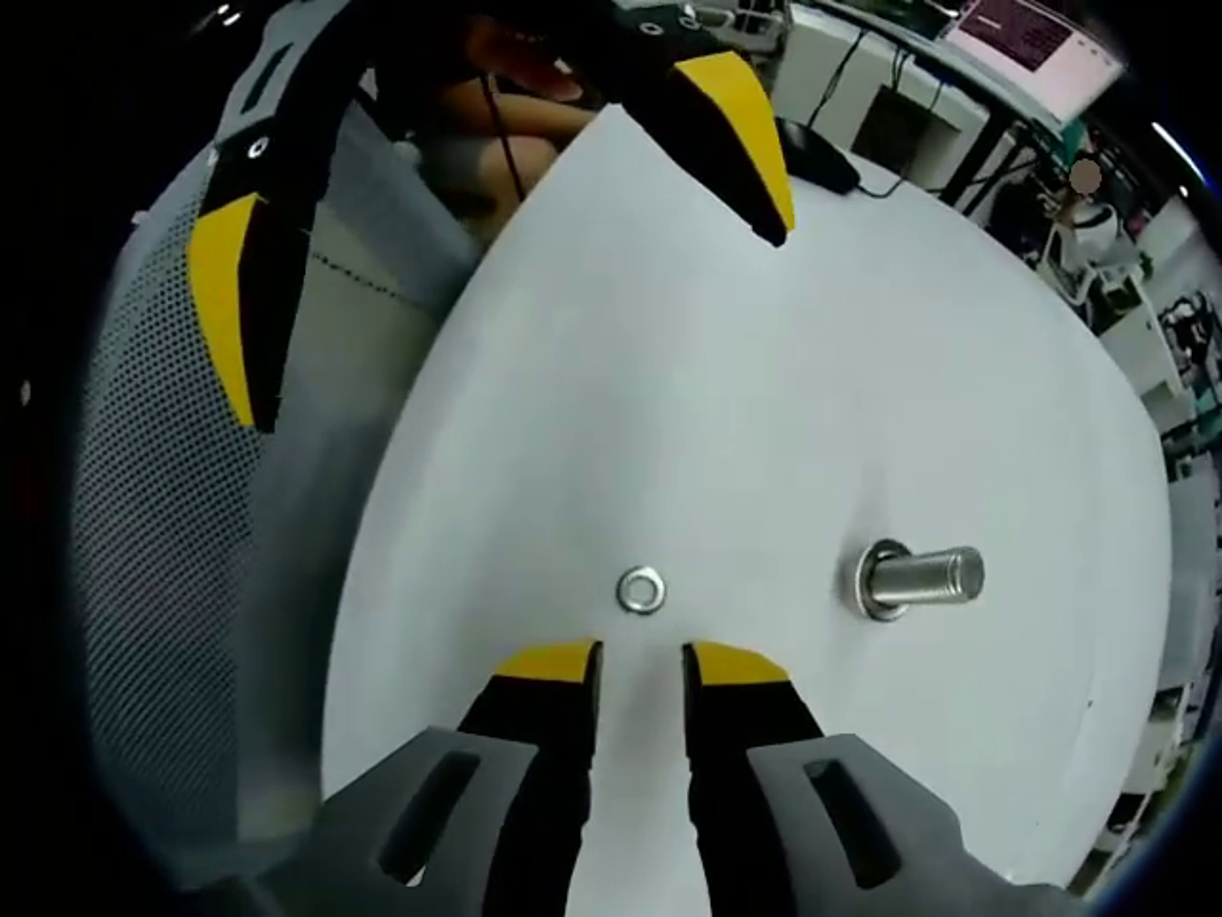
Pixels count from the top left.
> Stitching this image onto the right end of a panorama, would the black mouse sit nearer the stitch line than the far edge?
no
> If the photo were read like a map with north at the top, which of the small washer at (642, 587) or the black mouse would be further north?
the black mouse
